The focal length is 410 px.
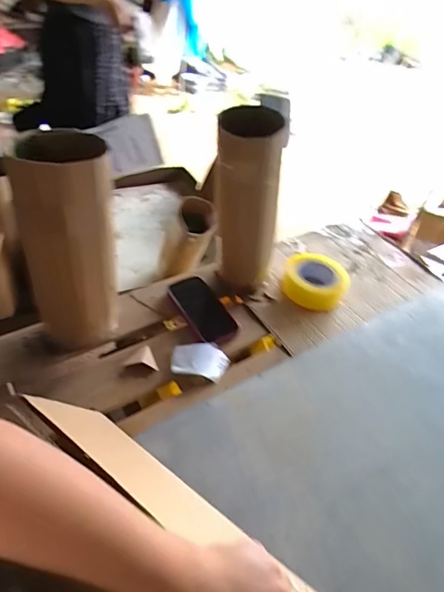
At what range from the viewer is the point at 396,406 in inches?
26.18

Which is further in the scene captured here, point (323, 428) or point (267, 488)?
point (323, 428)

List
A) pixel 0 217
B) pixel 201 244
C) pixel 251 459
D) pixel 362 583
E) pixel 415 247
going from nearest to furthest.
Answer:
1. pixel 362 583
2. pixel 251 459
3. pixel 0 217
4. pixel 201 244
5. pixel 415 247

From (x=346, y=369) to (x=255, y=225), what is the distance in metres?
0.293

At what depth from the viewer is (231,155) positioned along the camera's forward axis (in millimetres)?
623

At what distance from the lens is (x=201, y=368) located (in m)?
0.668

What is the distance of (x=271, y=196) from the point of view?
65.1 cm

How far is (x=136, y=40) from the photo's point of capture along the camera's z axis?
1335 mm

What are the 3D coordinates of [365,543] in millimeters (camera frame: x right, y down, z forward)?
(183, 316, 521)

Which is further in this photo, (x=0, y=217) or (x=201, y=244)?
(x=201, y=244)

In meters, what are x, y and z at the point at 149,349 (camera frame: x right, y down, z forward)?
(-0.123, 0.092, 0.696)

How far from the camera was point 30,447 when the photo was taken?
0.271 m

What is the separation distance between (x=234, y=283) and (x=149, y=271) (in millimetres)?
584

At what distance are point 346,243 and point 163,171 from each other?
92.8cm

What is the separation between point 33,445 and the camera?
0.903ft

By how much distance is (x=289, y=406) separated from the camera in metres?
0.639

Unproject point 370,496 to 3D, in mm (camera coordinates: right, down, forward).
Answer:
(205, 277, 561)

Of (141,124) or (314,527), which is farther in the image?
(141,124)

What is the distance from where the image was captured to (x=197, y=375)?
2.185 feet

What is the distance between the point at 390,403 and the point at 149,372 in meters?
0.398

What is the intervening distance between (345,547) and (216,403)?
25.1cm

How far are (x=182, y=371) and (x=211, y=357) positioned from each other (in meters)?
0.054

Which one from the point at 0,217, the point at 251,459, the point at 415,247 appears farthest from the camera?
the point at 415,247
